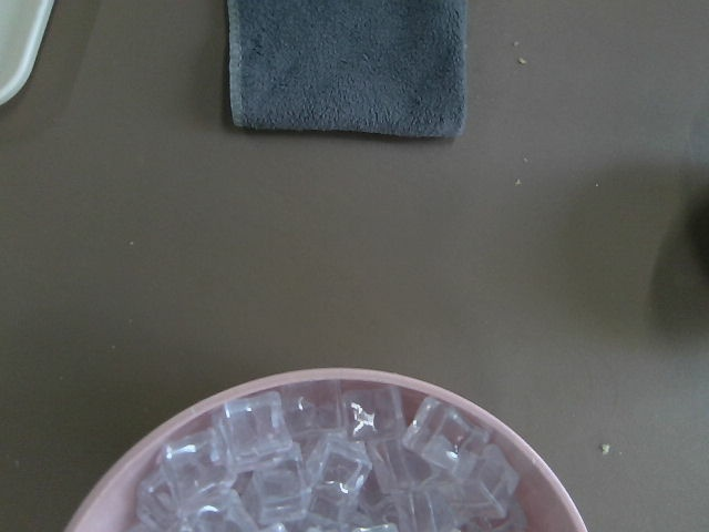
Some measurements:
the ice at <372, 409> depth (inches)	8.1
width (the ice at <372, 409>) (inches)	0.9
